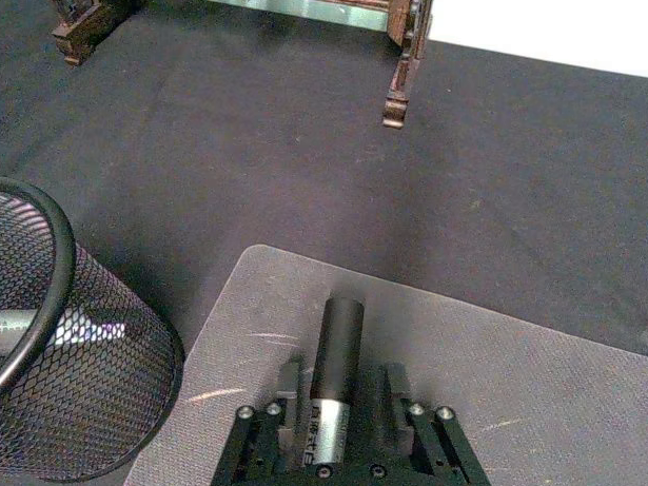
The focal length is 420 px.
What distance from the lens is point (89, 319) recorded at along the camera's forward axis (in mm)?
130

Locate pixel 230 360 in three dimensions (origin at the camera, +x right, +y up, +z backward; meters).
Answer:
(-0.045, -0.056, -0.198)

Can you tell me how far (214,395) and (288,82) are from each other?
221 millimetres

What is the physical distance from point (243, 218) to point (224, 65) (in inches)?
5.70

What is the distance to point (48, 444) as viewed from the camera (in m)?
0.131

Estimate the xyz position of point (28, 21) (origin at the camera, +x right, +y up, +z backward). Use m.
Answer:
(-0.254, 0.190, -0.355)

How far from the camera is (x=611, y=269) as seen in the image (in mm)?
218

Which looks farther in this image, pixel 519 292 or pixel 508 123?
pixel 508 123

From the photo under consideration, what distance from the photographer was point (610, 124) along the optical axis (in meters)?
0.271

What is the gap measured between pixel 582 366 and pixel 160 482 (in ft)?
0.639

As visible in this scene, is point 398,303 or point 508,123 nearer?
point 398,303

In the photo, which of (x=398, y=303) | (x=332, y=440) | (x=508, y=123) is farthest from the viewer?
(x=508, y=123)

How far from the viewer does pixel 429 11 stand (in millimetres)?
261

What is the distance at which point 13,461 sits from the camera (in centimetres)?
12.5

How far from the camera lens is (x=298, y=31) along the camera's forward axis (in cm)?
33.4

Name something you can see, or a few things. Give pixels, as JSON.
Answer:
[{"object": "water-based marker", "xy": [340, 329]}, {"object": "clear mat", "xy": [536, 383]}]

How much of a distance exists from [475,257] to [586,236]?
6.5 cm

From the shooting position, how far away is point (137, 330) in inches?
6.26
